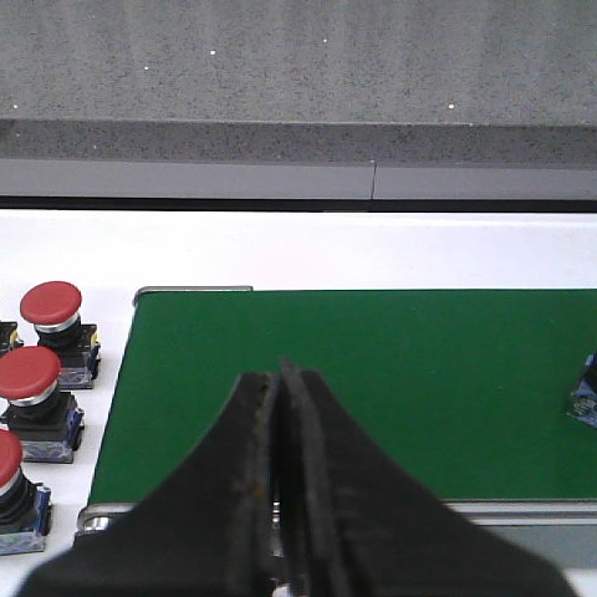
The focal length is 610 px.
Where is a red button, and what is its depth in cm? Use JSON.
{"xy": [47, 304], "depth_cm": 39.0}
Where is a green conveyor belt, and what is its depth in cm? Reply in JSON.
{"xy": [457, 378], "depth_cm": 35.1}
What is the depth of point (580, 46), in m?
0.663
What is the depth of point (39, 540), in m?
0.342
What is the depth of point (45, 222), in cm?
58.1
